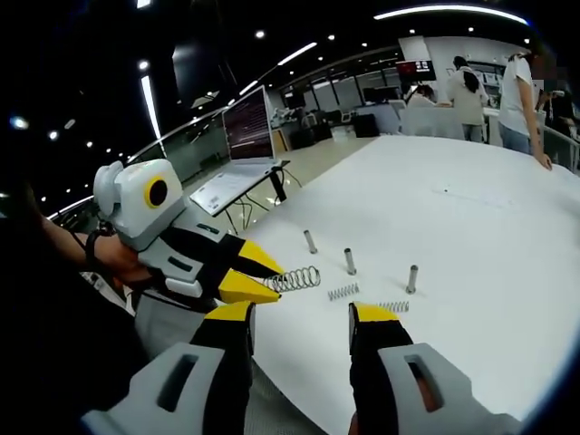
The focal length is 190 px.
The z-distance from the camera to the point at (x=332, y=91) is 451.6 cm.
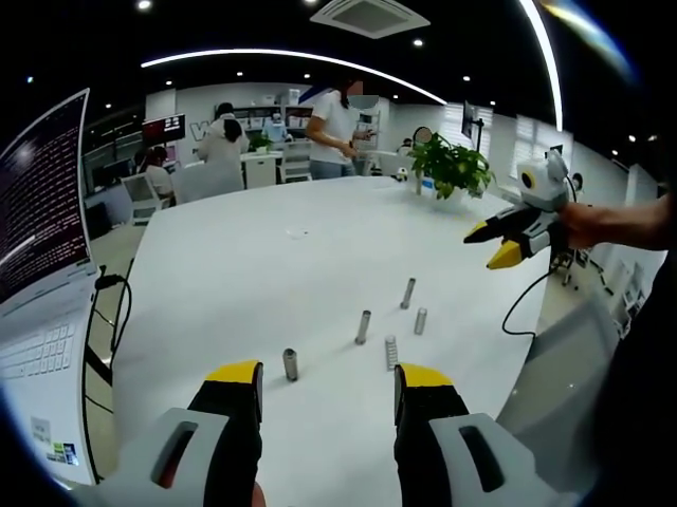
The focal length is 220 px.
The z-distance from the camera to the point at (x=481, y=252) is 57.0 cm.
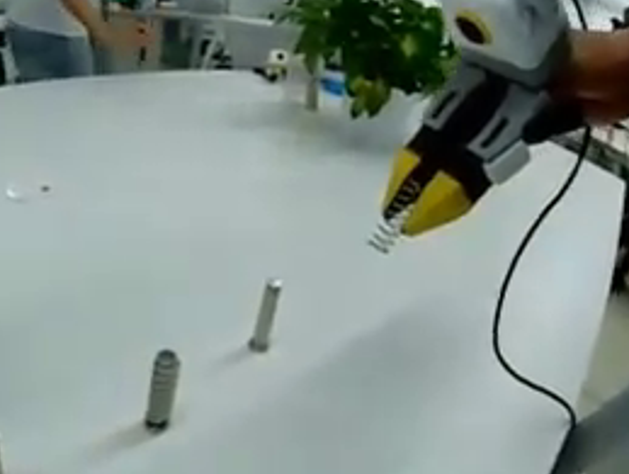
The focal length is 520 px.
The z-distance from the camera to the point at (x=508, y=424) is 38.0 cm.
